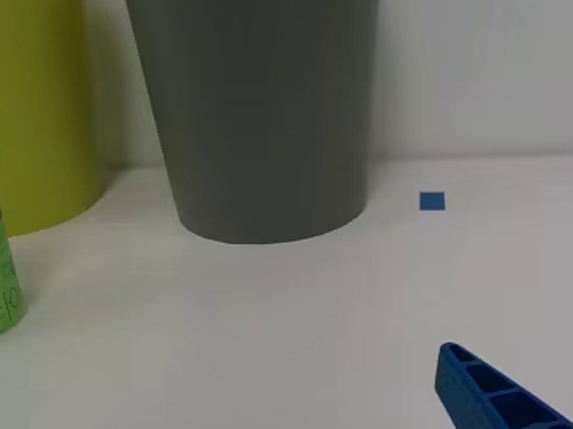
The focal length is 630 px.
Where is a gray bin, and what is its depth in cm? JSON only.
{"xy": [257, 61], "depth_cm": 41.3}
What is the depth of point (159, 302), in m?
0.406
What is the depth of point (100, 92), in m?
0.658
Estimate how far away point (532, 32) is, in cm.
54.0
